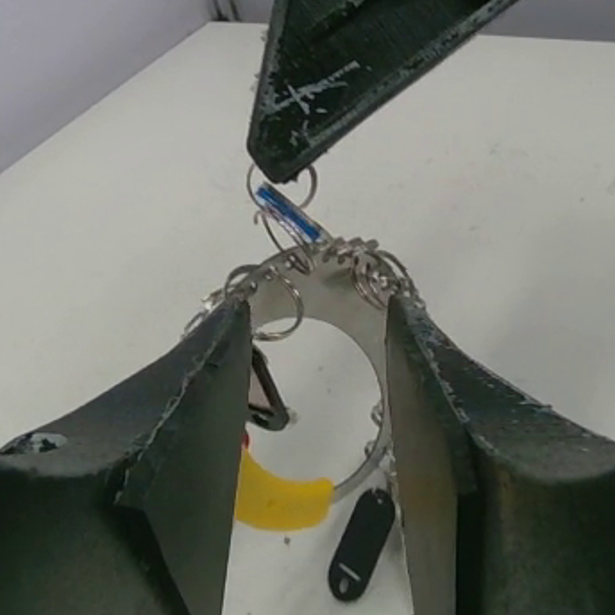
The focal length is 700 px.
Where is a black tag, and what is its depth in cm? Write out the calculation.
Pixel: (374, 515)
Edge pixels: (338, 599), (385, 491)
Size in the image = sqrt((385 - 338)^2 + (599 - 491)^2) = 118 px
Real size ≈ 5.0 cm
Depth = focal length * real size / size in the image = 700 * 5.0 / 118 = 29.7 cm
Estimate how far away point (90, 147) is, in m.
0.67
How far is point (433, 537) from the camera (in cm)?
8.5
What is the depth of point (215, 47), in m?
0.79
